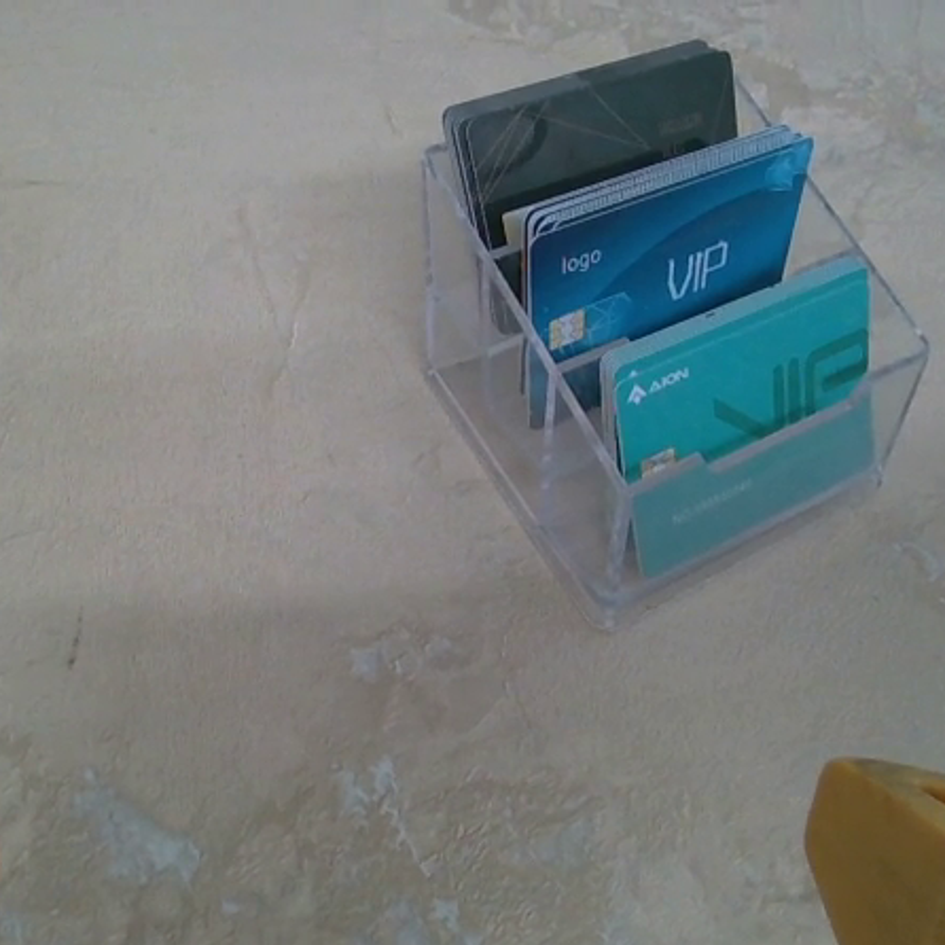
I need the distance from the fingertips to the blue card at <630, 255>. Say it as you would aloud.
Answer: sixteen centimetres
